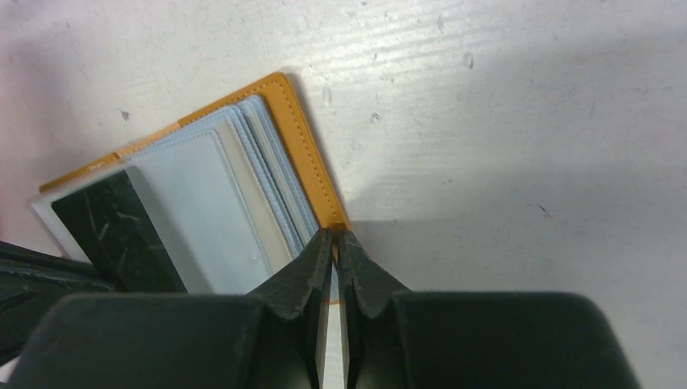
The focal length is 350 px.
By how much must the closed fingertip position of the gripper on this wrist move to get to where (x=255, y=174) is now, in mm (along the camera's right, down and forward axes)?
(-34, -27, 4)

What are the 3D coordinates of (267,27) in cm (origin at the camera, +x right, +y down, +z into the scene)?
(-2.9, -6.6, 13.9)

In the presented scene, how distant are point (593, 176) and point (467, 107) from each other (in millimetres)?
47

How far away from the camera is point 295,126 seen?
14.4 cm

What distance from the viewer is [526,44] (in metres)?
0.111

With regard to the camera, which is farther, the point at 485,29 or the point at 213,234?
the point at 213,234

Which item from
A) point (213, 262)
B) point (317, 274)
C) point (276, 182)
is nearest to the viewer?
point (317, 274)

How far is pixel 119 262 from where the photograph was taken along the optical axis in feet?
0.590

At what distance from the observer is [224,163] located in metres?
0.156

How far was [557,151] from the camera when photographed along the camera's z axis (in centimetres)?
11.6

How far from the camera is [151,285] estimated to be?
0.180 m

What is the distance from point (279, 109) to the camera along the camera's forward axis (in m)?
0.144

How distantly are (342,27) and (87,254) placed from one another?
0.172m

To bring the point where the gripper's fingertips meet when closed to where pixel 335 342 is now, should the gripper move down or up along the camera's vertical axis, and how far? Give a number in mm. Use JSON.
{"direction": "down", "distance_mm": 56}

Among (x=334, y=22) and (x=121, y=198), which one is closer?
(x=334, y=22)

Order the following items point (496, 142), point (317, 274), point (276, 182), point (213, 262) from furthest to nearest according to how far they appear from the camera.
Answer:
point (213, 262) > point (276, 182) > point (496, 142) > point (317, 274)

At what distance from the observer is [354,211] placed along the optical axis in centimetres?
14.9

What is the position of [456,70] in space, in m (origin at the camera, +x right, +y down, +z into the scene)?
(0.040, -0.043, 0.120)

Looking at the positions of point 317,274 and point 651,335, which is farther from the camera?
point 651,335

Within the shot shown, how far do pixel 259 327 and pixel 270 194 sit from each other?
12.4cm

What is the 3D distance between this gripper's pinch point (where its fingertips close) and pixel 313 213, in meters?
0.014

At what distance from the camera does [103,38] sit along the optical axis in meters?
0.170

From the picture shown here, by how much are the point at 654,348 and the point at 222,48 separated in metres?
0.201

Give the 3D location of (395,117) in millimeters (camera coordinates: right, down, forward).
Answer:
(21, -29, 132)

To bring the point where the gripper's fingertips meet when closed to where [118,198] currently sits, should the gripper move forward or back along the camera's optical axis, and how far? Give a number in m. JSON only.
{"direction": "forward", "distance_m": 0.021}

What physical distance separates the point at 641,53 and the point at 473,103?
0.156 ft

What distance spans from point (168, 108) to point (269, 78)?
59 millimetres
